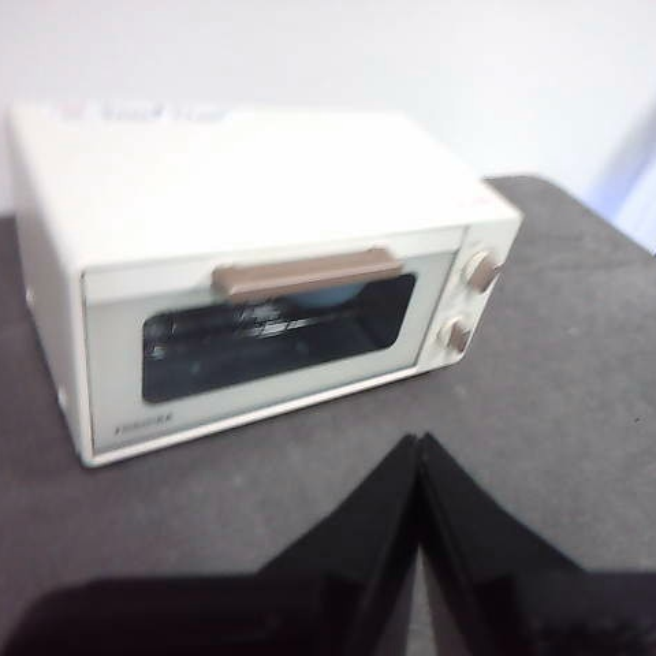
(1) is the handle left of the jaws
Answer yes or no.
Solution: yes
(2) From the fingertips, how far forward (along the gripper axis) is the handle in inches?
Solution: 11 inches
